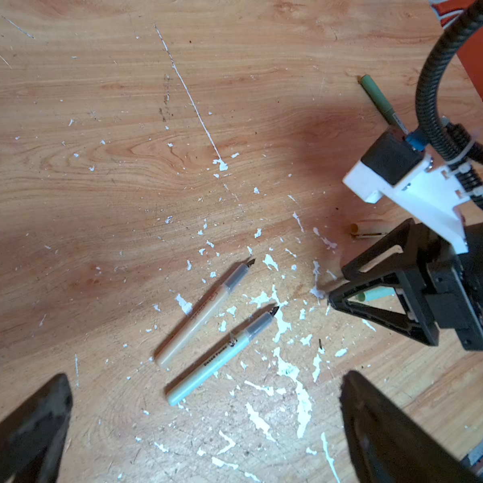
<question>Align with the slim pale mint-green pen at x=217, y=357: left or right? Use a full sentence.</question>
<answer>To grasp the slim pale mint-green pen at x=217, y=357, the jaws have to slide right.</answer>
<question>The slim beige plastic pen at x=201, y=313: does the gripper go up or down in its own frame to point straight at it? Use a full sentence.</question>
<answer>To aim directly at the slim beige plastic pen at x=201, y=313, the end effector must shift, in its own frame, down.</answer>
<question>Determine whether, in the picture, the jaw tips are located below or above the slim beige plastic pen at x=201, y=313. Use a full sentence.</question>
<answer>The jaw tips appear below the slim beige plastic pen at x=201, y=313 in the picture.</answer>
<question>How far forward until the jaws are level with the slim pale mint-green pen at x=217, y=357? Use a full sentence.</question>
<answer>Looking down the gripper's axis, the fingertips are behind the slim pale mint-green pen at x=217, y=357 by 9.7 centimetres.</answer>
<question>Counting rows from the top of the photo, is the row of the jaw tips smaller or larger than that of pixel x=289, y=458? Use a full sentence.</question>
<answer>The row number is smaller for the jaw tips.</answer>
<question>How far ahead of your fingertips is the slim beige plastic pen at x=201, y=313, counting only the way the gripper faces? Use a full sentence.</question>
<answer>Projected onto the approach axis, the distance from the fingertips to the slim beige plastic pen at x=201, y=313 comes to 11.8 centimetres.</answer>
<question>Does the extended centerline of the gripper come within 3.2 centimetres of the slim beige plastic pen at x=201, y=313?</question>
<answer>no</answer>
